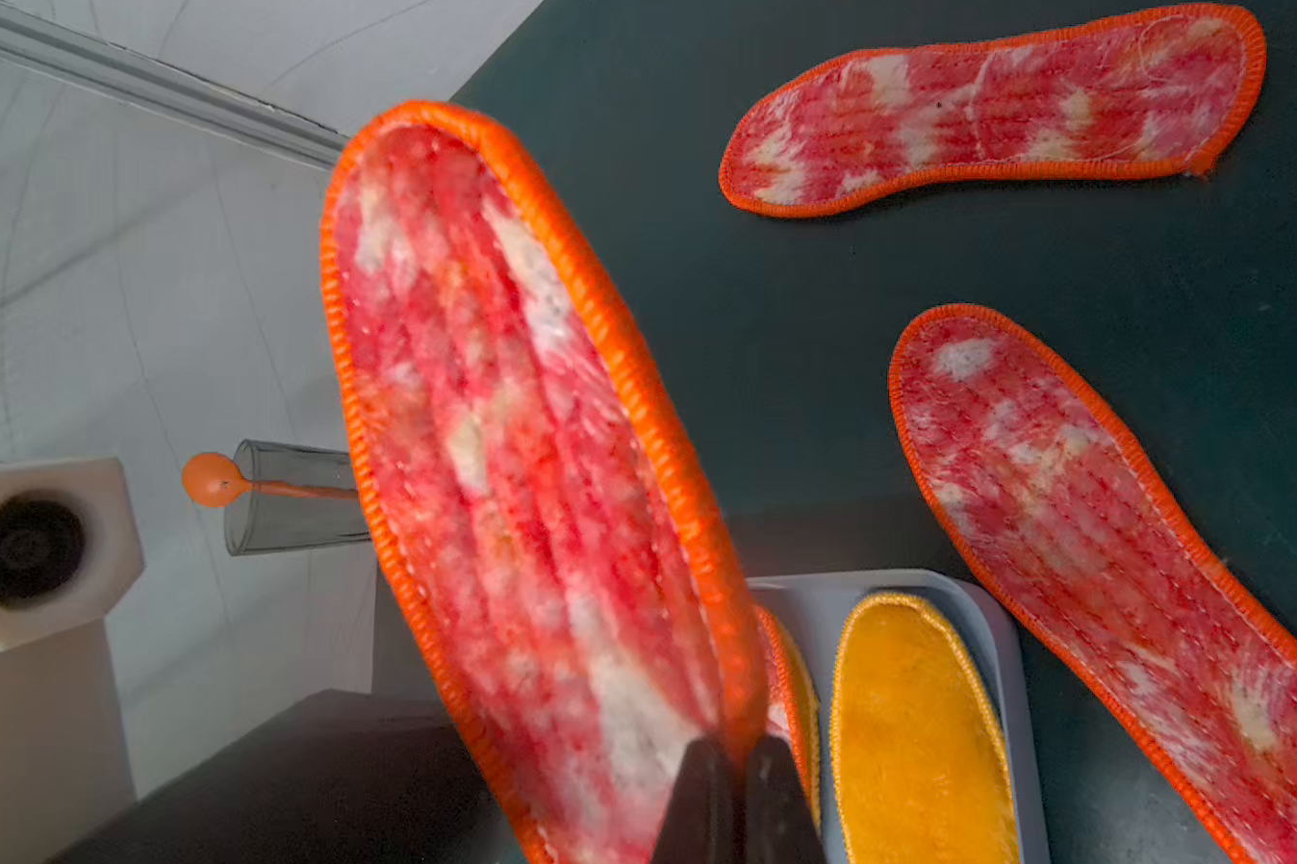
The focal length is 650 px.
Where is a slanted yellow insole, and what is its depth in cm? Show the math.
Pixel: (917, 740)
Edge pixels: (840, 814), (1011, 792)
Apparent span = √((1011 − 840)² + (814 − 792)²) = 172 px
Actual span ≈ 6.9 cm
Distance = focal length × actual span / apparent span = 650 × 6.9 / 172 = 26.1 cm
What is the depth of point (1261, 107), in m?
0.22
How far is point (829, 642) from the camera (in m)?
0.29
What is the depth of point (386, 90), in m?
0.66
